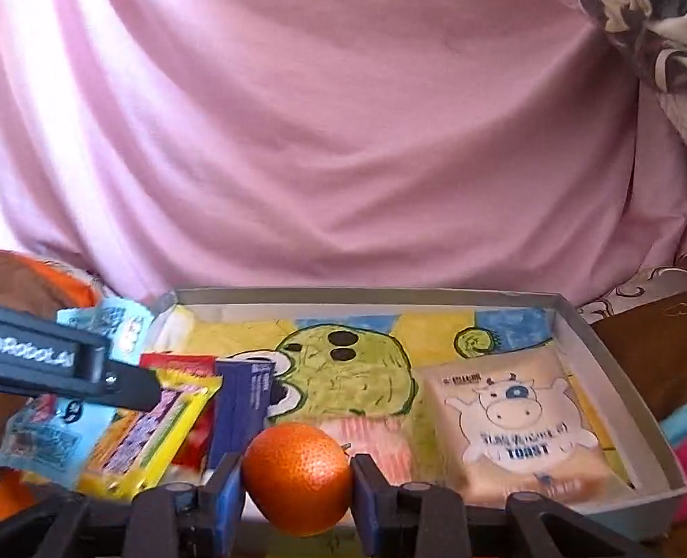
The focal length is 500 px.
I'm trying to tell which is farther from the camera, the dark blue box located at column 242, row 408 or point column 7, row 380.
the dark blue box located at column 242, row 408
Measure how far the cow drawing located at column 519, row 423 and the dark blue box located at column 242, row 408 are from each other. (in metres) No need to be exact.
0.17 m
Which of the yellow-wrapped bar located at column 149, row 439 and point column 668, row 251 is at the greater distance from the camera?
point column 668, row 251
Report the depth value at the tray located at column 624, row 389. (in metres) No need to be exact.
0.29 m
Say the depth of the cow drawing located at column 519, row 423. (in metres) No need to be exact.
0.25 m
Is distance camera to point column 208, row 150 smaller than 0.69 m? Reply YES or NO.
YES
